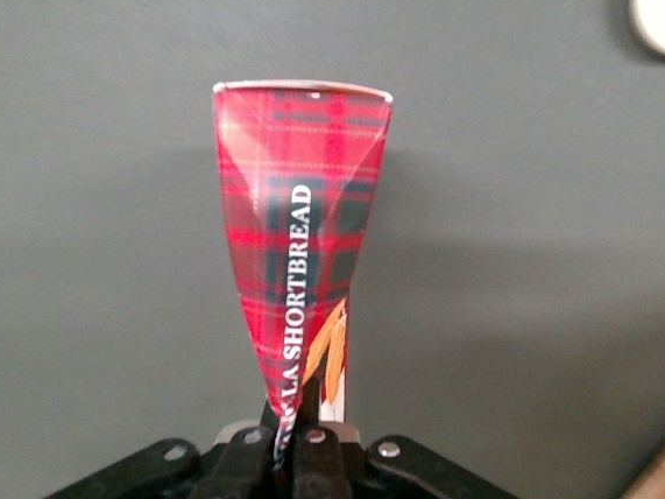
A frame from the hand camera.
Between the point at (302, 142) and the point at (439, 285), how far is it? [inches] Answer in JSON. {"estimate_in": 8.7}
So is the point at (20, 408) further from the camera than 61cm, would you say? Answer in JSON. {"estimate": false}
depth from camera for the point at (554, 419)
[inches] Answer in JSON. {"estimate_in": 13.0}
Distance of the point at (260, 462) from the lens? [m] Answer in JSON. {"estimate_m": 0.104}
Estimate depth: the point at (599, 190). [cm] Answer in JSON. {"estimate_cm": 28.9}
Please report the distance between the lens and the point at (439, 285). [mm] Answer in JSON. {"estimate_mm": 305}
